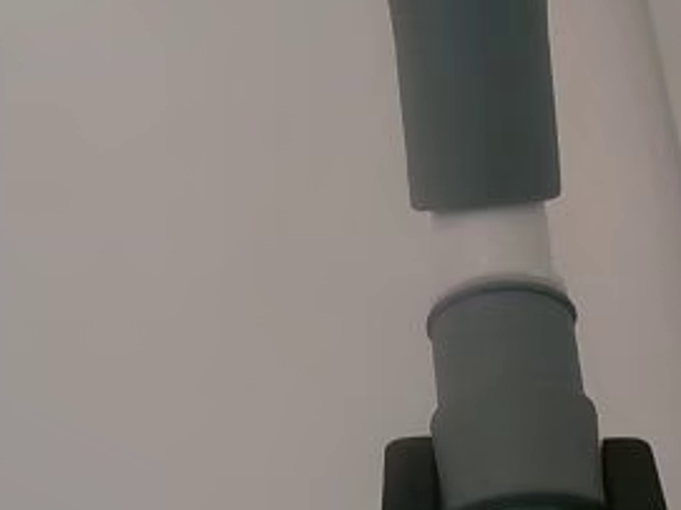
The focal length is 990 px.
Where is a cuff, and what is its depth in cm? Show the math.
Location: (476, 94)
Opposite edges: (401, 97), (551, 82)
Span in the image = √((551 - 401)² + (97 - 82)²) = 151 px
Real span ≈ 2.6 cm
Distance = focal length × real span / span in the image = 990 × 2.6 / 151 = 17.0 cm
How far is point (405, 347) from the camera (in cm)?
45.1
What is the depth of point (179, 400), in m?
0.427
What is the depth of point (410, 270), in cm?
45.6
